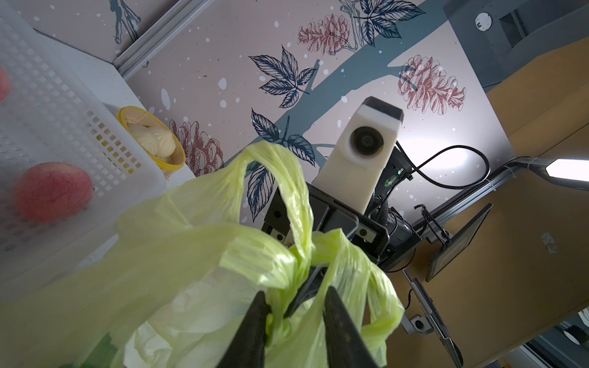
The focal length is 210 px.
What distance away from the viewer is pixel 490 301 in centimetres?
83.4

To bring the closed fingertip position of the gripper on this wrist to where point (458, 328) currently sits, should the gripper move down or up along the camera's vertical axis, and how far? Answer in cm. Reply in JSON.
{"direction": "down", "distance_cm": 52.6}

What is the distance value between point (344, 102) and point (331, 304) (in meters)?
0.70

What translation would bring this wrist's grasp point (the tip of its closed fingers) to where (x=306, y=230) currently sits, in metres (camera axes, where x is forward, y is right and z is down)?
(0.003, 0.006, -0.028)

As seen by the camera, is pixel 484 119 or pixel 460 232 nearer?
pixel 460 232

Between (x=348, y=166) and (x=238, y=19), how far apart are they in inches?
28.70

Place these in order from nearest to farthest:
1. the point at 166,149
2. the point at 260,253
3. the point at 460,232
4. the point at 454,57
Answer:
the point at 260,253, the point at 166,149, the point at 460,232, the point at 454,57

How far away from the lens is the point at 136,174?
341mm

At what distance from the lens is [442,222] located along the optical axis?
0.73m

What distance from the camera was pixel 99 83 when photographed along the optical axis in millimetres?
525

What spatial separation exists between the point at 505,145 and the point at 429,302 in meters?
0.58

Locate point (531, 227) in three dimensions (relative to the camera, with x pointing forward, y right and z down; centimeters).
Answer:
(78.5, 90.7, 17.1)

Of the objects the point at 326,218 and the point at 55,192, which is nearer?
the point at 326,218

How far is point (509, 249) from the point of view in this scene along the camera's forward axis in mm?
801

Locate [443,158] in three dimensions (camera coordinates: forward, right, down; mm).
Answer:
(727, 528, -70)

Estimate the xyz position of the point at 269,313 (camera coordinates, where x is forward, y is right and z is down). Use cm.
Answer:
(8.8, -1.0, 5.3)

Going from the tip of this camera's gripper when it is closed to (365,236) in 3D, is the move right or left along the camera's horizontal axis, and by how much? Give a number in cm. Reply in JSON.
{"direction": "right", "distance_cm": 6.1}

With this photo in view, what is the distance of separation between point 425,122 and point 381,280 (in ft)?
2.50

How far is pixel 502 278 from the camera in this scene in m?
0.82

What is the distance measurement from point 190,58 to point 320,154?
20.96 inches

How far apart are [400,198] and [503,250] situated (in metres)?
0.47

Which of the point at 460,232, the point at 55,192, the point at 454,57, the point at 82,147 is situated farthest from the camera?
the point at 454,57

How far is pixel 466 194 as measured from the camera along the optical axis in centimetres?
72.7

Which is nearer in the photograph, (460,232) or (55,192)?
(55,192)

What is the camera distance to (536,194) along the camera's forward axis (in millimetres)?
763

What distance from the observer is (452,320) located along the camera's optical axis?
85.2cm

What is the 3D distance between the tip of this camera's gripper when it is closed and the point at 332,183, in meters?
0.10
